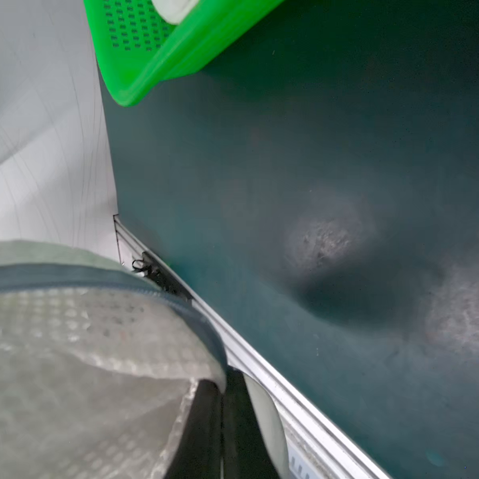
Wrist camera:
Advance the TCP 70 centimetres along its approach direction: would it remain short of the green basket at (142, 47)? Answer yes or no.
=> No
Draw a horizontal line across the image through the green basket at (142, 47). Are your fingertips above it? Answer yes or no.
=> No
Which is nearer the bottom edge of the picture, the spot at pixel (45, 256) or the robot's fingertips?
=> The robot's fingertips
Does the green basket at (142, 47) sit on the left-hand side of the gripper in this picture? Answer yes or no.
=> Yes
